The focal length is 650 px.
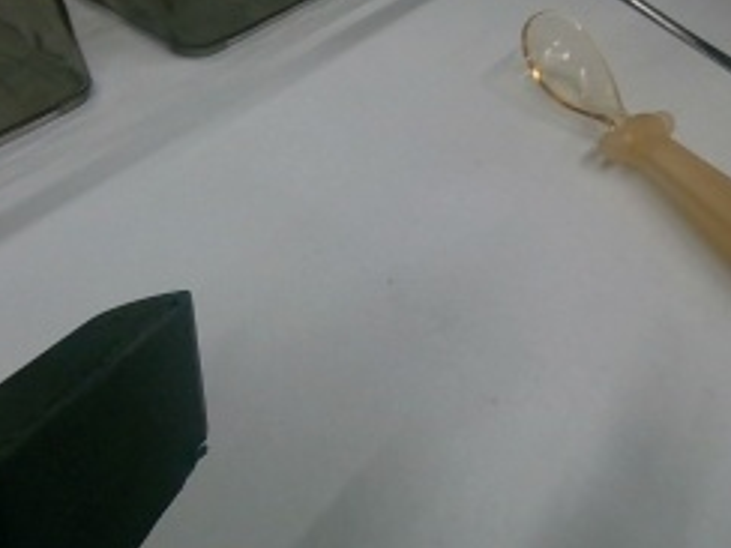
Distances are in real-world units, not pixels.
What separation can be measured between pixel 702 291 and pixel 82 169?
0.17 metres

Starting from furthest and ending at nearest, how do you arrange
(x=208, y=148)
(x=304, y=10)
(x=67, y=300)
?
(x=304, y=10) → (x=208, y=148) → (x=67, y=300)

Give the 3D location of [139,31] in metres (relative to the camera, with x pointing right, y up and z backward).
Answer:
(-0.074, 0.081, -0.228)

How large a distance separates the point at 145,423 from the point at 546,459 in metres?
0.09

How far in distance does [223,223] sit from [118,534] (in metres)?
0.11

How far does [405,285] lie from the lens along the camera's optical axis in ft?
0.53

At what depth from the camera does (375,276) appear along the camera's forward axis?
0.536ft

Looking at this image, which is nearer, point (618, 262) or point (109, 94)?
point (618, 262)

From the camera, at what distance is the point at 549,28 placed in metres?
0.24

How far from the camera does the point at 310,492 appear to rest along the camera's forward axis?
13.0 cm

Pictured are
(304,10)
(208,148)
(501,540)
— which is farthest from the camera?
(304,10)

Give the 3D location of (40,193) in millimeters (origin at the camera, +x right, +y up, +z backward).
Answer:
(-83, 21, -181)

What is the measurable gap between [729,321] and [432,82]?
12.0cm

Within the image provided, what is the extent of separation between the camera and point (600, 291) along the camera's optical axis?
161 mm

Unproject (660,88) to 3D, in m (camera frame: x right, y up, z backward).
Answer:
(0.104, 0.066, -0.216)

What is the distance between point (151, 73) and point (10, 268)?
3.16 inches

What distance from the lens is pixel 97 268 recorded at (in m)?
0.17

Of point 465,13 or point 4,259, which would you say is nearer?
point 4,259

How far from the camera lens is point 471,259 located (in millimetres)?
167

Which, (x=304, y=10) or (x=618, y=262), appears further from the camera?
(x=304, y=10)

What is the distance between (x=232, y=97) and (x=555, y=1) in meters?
0.14

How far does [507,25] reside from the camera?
0.24m

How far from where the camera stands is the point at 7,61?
0.18 meters
